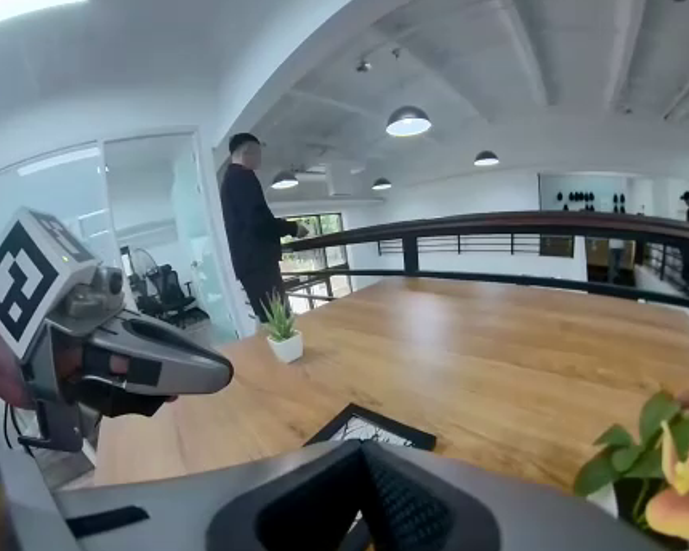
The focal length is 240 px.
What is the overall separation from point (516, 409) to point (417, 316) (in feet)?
1.084

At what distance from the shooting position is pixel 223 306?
102.03 inches

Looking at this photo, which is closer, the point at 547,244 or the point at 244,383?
the point at 244,383

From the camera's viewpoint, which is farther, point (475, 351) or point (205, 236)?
point (205, 236)

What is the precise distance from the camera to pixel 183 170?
2.402 meters

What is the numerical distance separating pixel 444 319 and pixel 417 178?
6.082 metres

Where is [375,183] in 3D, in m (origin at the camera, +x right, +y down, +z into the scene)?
(0.758, -2.327, 6.023)

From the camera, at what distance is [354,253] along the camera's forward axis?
7175mm

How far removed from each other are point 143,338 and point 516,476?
317mm

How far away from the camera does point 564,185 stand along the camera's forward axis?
4.021 metres

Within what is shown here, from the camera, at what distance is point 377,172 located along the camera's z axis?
19.680 feet

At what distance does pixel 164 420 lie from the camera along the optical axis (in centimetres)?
28.2

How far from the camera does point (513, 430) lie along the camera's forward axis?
0.598 feet

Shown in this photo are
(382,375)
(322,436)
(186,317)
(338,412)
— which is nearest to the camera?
(322,436)

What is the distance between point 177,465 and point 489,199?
6.216 m

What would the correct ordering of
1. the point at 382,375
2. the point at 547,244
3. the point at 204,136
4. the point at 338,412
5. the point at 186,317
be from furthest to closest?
the point at 547,244
the point at 186,317
the point at 204,136
the point at 382,375
the point at 338,412

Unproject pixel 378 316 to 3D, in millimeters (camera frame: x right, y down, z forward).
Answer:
(83, 97, 572)

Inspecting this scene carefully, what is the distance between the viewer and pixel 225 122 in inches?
79.77

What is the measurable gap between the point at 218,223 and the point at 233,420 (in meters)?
2.449

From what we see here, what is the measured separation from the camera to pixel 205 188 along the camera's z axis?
7.306ft

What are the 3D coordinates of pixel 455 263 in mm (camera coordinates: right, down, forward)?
(2718, -358, 5647)

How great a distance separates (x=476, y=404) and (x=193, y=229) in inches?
122.98

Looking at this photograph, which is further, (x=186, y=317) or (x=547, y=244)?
(x=547, y=244)
